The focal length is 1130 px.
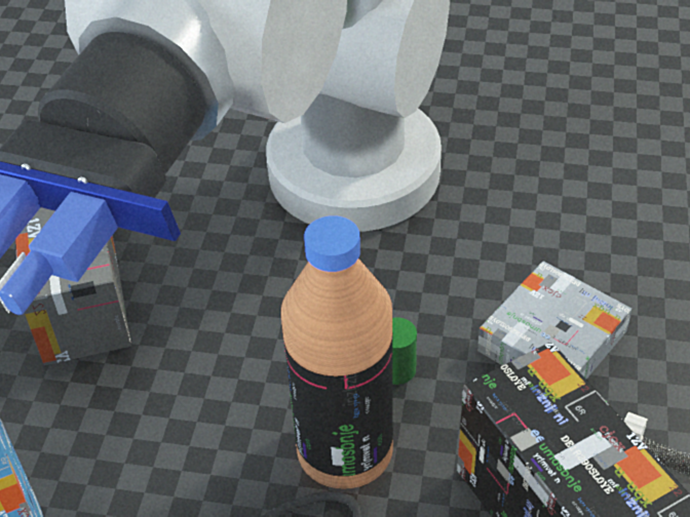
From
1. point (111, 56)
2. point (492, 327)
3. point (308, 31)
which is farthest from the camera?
point (492, 327)

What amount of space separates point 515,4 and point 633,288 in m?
0.375

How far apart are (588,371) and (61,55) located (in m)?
0.591

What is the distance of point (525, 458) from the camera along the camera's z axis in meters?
0.641

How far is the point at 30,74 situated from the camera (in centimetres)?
105.6

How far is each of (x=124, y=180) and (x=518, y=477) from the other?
294 mm

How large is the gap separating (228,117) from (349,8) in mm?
263

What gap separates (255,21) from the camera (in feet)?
1.845

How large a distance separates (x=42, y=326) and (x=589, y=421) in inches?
15.03

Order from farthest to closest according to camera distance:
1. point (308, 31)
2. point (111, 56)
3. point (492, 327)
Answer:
point (492, 327), point (308, 31), point (111, 56)

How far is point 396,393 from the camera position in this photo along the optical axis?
79.3cm

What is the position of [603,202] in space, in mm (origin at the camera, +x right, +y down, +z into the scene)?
(209, -45, 915)

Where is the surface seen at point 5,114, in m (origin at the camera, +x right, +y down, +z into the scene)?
(-0.306, -0.130, 1.017)

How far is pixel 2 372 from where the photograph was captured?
818 mm

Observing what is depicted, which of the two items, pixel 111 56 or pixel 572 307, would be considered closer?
pixel 111 56

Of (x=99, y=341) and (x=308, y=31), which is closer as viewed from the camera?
(x=308, y=31)

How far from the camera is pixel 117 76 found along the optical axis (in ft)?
1.783

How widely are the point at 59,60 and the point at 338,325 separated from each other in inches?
22.11

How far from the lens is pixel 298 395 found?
2.253ft

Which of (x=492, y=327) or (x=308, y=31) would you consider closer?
(x=308, y=31)

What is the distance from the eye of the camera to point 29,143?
0.550 meters

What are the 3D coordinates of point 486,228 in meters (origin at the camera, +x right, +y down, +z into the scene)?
(0.113, -0.024, 0.900)

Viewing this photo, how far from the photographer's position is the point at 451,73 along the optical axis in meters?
1.036
